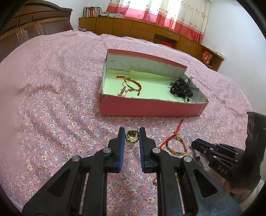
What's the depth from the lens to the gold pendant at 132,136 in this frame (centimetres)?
around 12.0 cm
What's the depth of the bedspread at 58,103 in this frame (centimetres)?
around 17.8 cm
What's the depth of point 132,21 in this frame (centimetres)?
around 152.6 cm
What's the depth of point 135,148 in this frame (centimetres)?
around 15.8 cm
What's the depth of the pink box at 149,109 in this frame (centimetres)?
around 18.9 cm
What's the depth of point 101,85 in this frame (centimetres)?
around 17.4 cm
